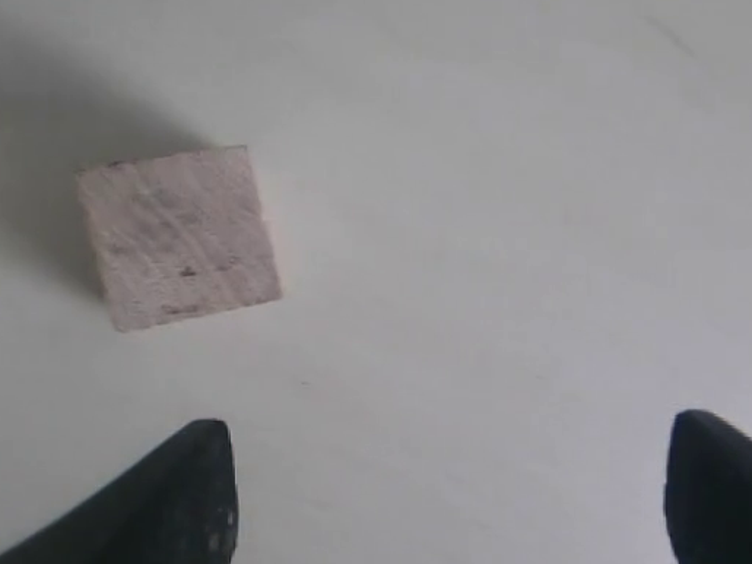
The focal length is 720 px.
Prompt: How much approach distance remains between the fingertips and the medium pale wood cube seen at (180,241)? Report lengths in millimetres. A rough figure will do.
Response: 104mm along the approach axis.

Prompt: Does the medium pale wood cube seen at (180,241) lie on the left-hand or right-hand side of the gripper?
Response: Left, I think.

Prompt: In the gripper's own coordinates, how far up or down is the medium pale wood cube seen at (180,241) from its approach axis? Report lengths in millimetres. A rough figure will do.
Response: Jog 6mm up.

